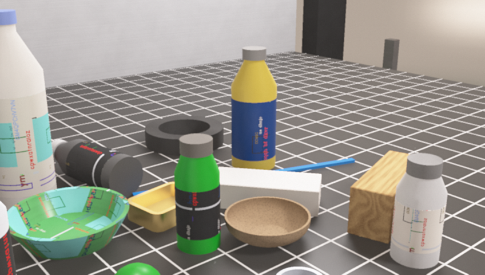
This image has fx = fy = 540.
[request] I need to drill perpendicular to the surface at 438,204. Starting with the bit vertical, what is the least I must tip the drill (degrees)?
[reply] 90
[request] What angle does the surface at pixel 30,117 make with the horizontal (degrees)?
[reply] 90
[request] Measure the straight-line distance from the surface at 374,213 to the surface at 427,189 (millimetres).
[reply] 73
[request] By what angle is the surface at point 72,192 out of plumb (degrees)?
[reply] 27
